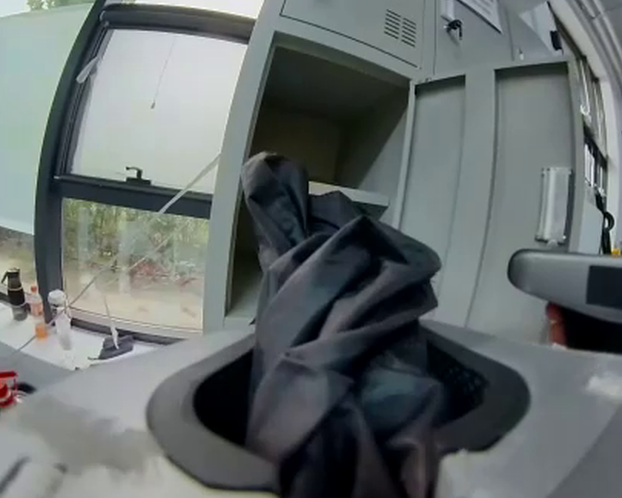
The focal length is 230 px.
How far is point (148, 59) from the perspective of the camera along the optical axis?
71.8 cm

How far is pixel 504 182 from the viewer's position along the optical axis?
22.9 cm

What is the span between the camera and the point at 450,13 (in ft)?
0.90

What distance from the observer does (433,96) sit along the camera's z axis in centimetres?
28.8

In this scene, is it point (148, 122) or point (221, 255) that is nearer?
point (221, 255)

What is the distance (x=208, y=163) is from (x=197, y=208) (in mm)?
194

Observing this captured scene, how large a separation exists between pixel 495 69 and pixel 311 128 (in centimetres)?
54.3

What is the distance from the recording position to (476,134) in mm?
238

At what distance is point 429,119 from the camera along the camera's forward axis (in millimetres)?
301

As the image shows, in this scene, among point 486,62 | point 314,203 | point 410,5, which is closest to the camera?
point 314,203

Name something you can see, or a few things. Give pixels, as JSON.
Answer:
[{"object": "umbrella", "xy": [334, 329]}]

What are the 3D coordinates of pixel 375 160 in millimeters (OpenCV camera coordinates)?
(138, -187, 457)

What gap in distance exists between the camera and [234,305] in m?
0.35

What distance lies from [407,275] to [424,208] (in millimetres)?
282

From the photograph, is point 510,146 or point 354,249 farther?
point 510,146

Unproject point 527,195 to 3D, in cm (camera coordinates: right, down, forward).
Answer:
(26.1, -5.2, 20.7)

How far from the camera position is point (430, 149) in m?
0.31

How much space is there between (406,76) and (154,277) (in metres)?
1.22
